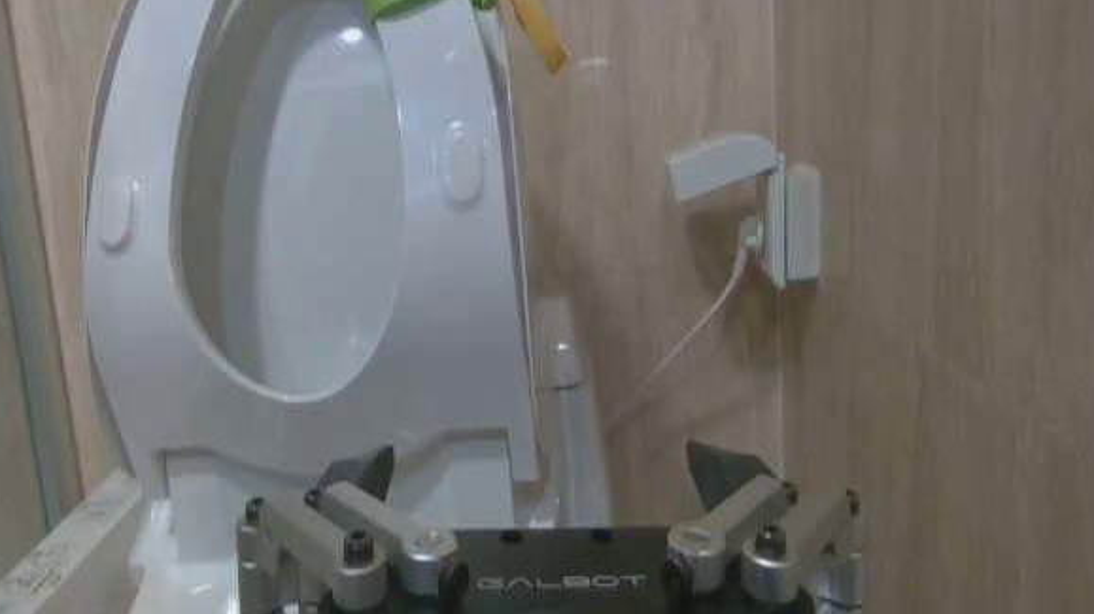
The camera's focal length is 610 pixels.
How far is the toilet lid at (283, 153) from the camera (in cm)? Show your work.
Physical size ~ 35.5 cm
Endpoints: (93, 164), (511, 140)
Apparent size = sqrt((511 - 93)**2 + (164 - 140)**2) = 419 px
Distance from the camera = focal length * physical size / apparent size = 610 * 35.5 / 419 = 51.7 cm
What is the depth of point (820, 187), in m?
0.654
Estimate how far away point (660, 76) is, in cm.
81.1
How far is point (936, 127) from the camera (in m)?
0.430
